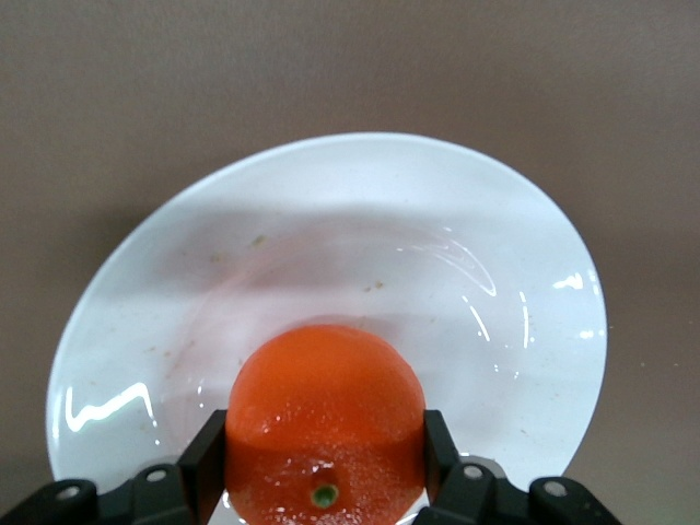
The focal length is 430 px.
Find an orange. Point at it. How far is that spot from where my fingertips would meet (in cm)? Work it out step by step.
Where the fingertips would meet: pixel (326, 427), depth ≈ 16.4 cm
Orange: pixel (324, 418), depth ≈ 12.6 cm
Forward = object depth − fingertip depth = 12.6 − 16.4 = -3.8 cm
Right of the fingertips ≈ 0.2 cm
Down from the fingertips ≈ -1.7 cm
Total distance = √(forward² + right² + down²) = √((-3.8)² + 0.2² + (-1.7)²) = 4.2 cm
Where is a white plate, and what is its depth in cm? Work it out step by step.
Pixel: (411, 240)
Edges: (73, 313), (604, 309)
Size in pixels = √((604 − 73)² + (313 − 309)²) = 531 px
True size ≈ 21.0 cm
Distance from the camera = focal length × true size ÷ size in pixels = 430 × 21.0 ÷ 531 = 17.0 cm
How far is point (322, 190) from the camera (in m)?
0.152
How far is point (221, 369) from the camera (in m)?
0.177
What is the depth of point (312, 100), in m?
0.162
